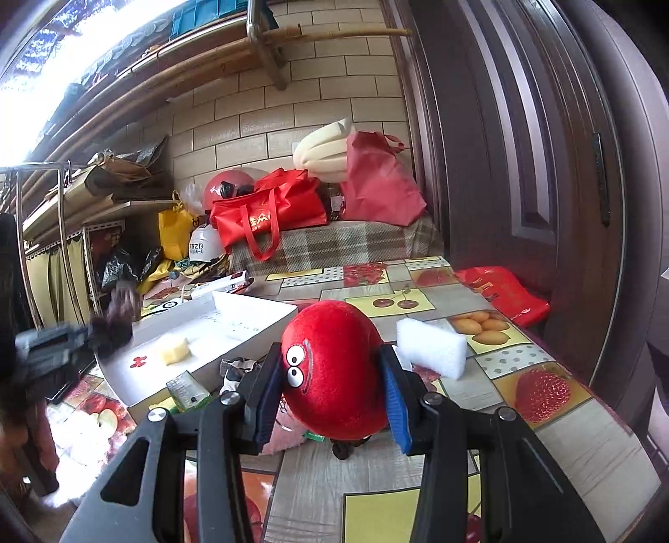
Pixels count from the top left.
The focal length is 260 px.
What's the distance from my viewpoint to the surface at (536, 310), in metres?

It's 0.505 metres away.

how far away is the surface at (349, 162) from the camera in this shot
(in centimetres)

Looks like 77.0 centimetres.

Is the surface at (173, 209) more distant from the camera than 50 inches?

No

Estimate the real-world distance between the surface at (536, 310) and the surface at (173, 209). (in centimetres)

Estimated: 139.7 centimetres.

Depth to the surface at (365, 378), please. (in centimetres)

Close to 9.8 centimetres.

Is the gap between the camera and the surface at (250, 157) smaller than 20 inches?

No

